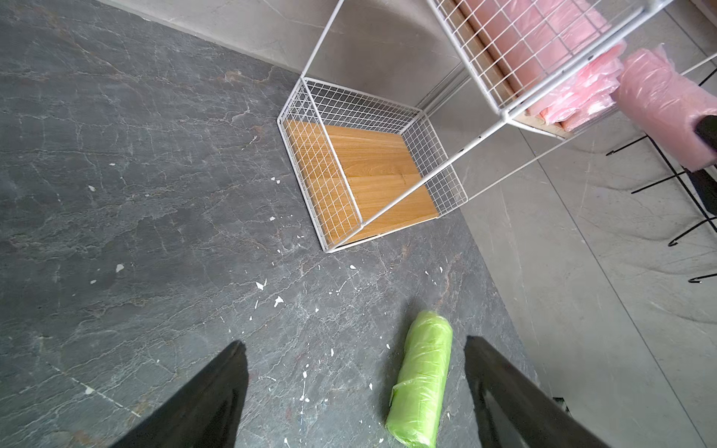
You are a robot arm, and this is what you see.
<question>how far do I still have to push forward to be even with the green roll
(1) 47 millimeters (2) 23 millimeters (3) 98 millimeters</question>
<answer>3</answer>
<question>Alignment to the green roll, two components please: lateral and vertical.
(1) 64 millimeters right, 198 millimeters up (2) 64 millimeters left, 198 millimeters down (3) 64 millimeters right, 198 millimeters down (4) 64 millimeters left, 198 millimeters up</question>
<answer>3</answer>
